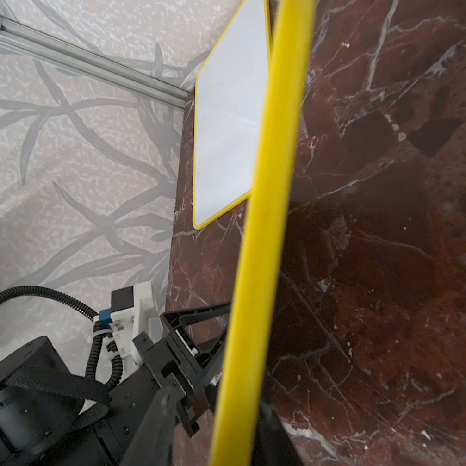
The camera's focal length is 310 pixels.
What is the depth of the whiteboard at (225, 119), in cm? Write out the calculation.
Physical span ≈ 31.2 cm
Endpoints: (212, 220), (242, 1)
Apparent span = √((242 - 212)² + (220 - 1)²) = 221 px
Distance = focal length × physical span / apparent span = 310 × 31.2 / 221 = 43.8 cm
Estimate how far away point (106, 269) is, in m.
0.605
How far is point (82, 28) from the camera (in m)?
0.558
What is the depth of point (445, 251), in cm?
18.7
